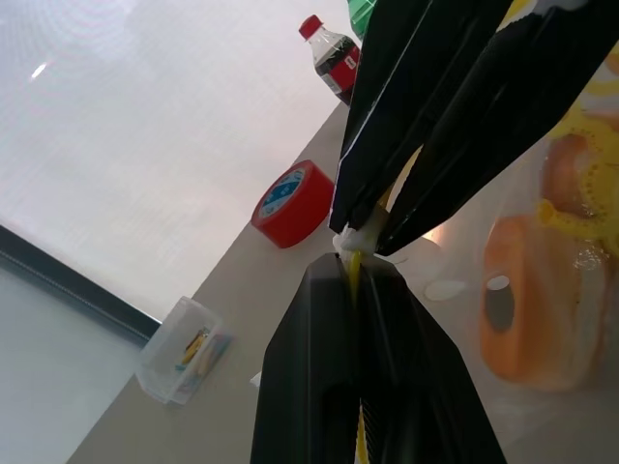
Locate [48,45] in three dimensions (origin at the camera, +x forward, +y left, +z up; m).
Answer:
(0.690, 0.478, 0.349)

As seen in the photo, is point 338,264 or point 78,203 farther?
point 78,203

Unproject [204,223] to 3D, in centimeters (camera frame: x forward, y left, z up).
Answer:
(87.9, 24.3, 2.9)

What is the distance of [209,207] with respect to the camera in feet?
2.888

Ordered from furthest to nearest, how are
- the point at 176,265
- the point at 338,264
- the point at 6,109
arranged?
the point at 176,265 > the point at 6,109 > the point at 338,264

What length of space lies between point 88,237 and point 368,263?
837 millimetres

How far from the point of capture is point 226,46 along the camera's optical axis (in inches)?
32.82

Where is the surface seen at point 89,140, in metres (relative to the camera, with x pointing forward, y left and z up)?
(0.744, 0.434, 0.189)

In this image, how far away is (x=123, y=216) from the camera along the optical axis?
0.797m

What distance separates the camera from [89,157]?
74.9 cm

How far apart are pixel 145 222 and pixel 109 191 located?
3.68 inches

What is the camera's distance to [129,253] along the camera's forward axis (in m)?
0.816

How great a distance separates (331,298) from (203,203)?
33.17 inches

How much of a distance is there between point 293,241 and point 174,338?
20.3 centimetres

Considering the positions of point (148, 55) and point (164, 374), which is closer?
point (164, 374)

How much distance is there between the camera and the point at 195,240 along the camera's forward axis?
877mm

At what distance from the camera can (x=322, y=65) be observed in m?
0.524

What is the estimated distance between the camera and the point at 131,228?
80.7 centimetres

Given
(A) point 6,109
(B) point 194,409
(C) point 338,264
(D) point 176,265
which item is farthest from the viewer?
(D) point 176,265

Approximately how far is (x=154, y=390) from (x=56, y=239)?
0.487 m

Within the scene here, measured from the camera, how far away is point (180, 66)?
79.5cm

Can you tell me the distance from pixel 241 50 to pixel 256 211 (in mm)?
498
